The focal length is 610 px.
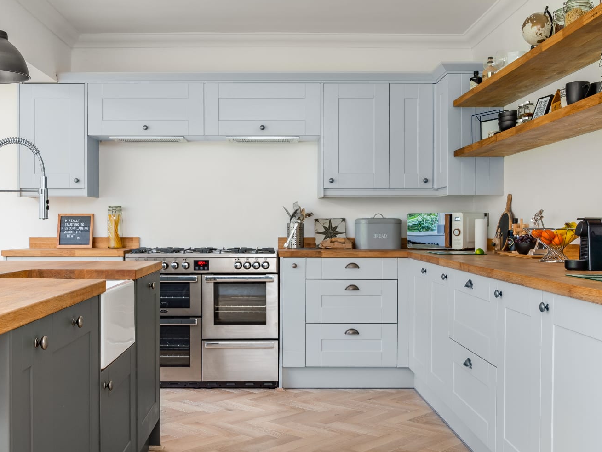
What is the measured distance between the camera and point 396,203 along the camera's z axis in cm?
483

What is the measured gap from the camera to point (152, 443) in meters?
3.01

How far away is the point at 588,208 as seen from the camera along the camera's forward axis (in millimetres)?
3138

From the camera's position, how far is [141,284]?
106 inches

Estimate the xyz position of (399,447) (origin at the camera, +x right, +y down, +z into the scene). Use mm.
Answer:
(488, 1105, 3063)

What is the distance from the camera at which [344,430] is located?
3.31 metres

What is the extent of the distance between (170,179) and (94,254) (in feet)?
2.75

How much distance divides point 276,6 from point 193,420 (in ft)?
8.94

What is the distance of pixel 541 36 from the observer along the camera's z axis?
3.04 meters

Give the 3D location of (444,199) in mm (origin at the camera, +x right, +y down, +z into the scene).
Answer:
(1107, -199, 4823)

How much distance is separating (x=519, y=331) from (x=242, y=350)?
7.44ft

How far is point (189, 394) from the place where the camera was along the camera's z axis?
4029 mm

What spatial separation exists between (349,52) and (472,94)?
121cm

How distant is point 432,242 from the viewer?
15.5 feet

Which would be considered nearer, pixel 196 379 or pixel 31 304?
pixel 31 304

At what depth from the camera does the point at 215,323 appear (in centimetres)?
419

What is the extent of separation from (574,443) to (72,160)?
3.72 m

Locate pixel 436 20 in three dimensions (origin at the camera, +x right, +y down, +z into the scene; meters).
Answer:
(0.97, -1.48, 4.51)

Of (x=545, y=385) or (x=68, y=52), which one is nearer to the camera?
(x=545, y=385)

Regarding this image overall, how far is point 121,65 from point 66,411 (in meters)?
3.66

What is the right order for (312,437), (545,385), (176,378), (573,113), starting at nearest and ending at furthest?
(545,385)
(573,113)
(312,437)
(176,378)

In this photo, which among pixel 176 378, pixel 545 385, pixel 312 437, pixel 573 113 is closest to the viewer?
pixel 545 385
